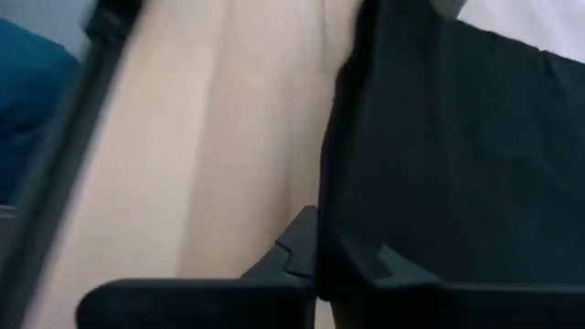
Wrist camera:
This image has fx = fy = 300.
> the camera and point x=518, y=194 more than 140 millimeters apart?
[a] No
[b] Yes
b
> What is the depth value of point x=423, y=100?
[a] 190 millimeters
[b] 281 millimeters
a
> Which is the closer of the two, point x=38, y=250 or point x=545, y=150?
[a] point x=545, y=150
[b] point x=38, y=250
b
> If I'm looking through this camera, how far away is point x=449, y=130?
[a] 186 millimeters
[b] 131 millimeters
a
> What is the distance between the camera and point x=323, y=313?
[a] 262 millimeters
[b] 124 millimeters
b
